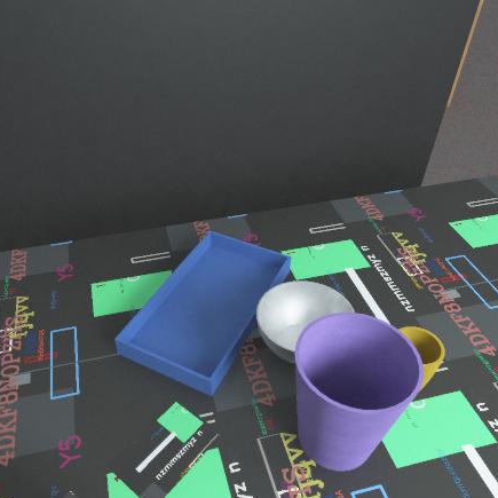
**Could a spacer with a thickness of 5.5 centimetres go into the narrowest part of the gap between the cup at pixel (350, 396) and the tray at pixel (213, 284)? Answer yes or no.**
yes

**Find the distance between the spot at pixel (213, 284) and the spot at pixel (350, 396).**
20.7 centimetres

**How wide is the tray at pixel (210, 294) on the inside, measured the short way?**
10.3 centimetres

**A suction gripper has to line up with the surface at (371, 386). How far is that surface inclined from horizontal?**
83°

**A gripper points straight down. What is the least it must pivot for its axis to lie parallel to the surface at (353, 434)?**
7°

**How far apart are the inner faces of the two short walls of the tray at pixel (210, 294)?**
19.2 centimetres

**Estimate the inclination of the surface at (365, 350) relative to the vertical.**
7°

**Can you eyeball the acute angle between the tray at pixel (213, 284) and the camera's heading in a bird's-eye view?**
24°

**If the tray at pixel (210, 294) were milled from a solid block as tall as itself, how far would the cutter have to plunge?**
2.0 centimetres

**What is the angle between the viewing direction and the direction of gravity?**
50°

